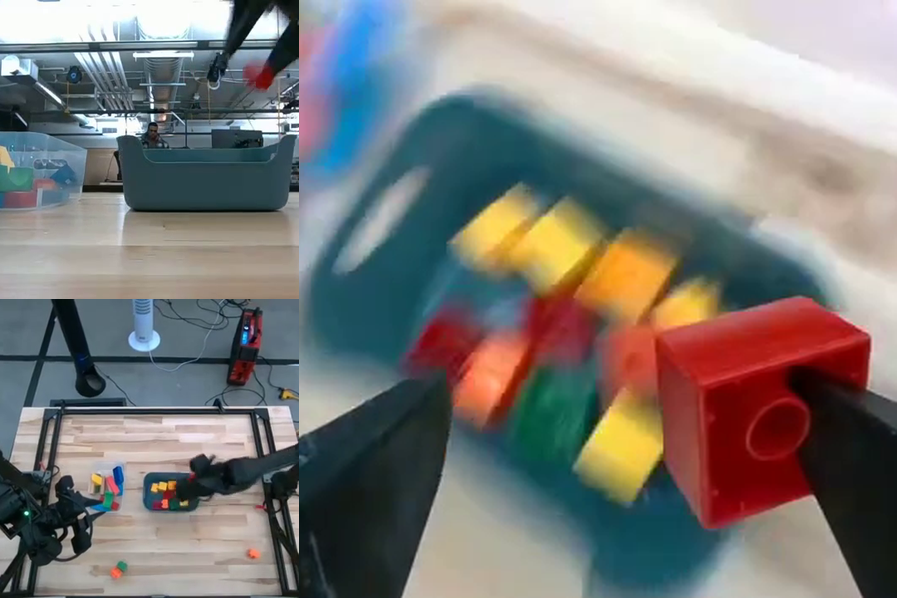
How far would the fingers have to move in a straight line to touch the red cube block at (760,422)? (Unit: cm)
2.5cm.

